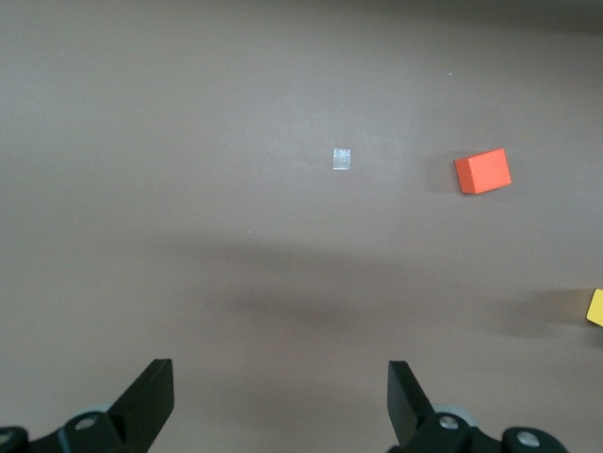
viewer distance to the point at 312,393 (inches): 23.0
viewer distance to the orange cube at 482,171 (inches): 19.1
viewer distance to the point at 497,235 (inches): 21.3
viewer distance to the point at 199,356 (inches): 22.8
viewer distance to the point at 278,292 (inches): 22.0
